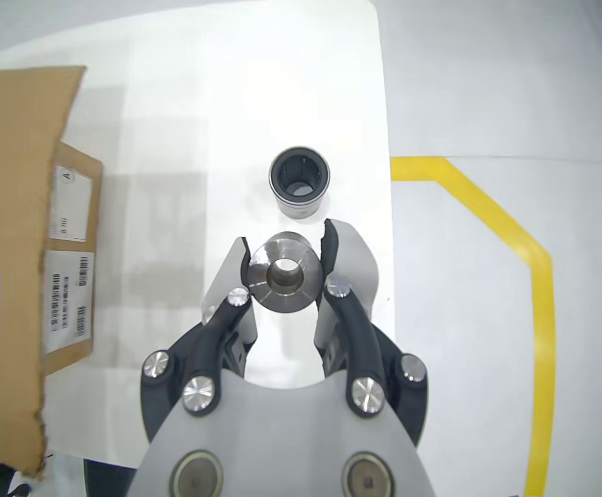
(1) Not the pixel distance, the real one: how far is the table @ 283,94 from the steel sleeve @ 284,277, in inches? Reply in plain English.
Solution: The vector from the table @ 283,94 to the steel sleeve @ 284,277 has a length of 9.9 in.
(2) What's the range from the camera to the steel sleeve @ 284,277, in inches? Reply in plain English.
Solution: The steel sleeve @ 284,277 has a depth from the camera of 4.1 in.
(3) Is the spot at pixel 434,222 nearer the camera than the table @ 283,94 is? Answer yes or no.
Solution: no
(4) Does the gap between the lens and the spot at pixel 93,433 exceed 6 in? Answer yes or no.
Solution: yes
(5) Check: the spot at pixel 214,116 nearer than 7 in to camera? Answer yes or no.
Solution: no
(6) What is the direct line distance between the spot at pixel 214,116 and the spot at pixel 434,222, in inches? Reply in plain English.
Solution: distance from the spot at pixel 214,116 to the spot at pixel 434,222 is roughly 34.0 in
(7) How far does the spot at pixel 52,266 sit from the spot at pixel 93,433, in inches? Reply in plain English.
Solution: Measured point to point, the spot at pixel 93,433 and the spot at pixel 52,266 are 8.5 in apart.
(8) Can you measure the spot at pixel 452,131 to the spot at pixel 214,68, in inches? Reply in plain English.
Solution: The vector from the spot at pixel 452,131 to the spot at pixel 214,68 has a length of 39.0 in.
